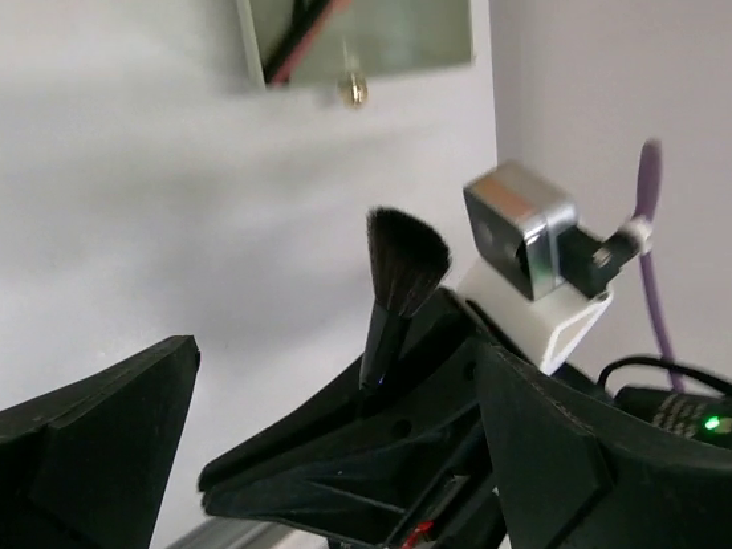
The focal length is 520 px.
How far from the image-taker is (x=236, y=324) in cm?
41.5

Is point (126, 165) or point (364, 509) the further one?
point (126, 165)

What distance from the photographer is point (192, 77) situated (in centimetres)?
36.5

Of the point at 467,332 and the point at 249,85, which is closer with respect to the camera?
the point at 467,332

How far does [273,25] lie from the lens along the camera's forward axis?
0.38m

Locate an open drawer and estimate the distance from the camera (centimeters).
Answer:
(394, 24), 44.0 centimeters

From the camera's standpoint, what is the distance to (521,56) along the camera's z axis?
63.2 cm

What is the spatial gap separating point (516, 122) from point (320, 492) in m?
0.56

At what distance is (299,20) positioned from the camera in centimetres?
38.3

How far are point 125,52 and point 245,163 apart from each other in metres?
0.11

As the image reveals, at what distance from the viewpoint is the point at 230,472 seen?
7.64 inches

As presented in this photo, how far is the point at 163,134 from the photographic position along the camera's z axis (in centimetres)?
35.6

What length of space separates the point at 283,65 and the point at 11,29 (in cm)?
16.2

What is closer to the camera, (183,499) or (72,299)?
(72,299)

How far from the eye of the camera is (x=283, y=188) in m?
0.43

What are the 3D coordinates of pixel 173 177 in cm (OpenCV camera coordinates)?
(-13.6, -6.8, 36.4)

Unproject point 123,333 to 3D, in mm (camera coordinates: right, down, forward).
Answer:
(-167, 41, 353)

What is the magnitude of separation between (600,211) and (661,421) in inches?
18.22

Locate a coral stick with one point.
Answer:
(314, 31)
